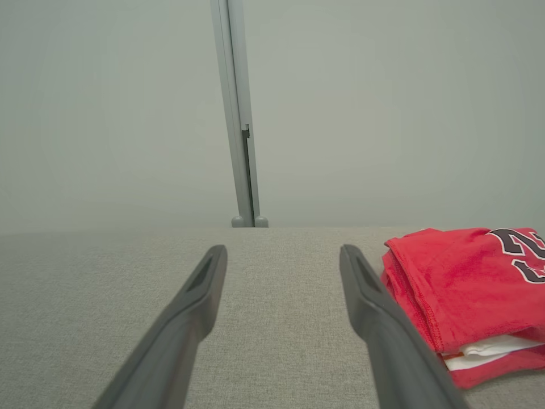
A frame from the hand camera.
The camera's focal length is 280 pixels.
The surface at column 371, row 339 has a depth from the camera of 7.5 cm.
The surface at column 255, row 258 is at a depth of 40.6 cm.
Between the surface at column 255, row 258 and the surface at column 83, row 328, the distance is 21.9 cm.
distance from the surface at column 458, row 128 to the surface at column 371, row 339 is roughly 77.5 cm
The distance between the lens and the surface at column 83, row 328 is 29.3 cm.
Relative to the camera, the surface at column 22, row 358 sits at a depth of 26.2 cm.
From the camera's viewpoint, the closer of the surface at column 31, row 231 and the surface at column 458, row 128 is the surface at column 458, row 128.
